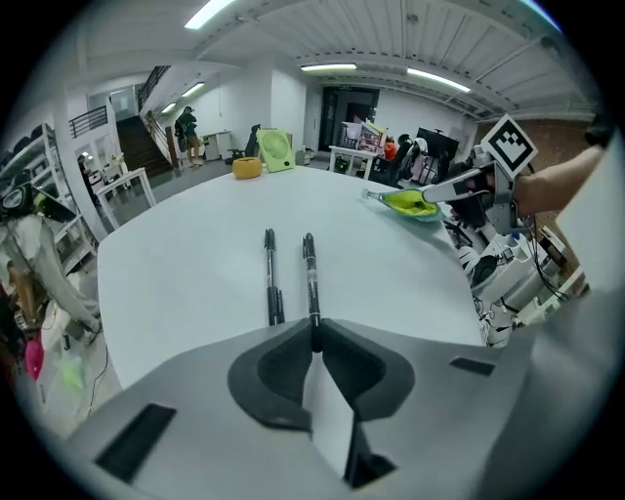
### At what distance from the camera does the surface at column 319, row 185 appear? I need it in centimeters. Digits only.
41

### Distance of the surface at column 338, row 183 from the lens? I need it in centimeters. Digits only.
44

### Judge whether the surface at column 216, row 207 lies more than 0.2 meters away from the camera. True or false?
True.

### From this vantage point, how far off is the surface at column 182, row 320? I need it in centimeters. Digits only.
11

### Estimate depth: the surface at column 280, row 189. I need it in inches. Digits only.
14

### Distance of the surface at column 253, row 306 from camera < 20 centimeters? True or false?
True.

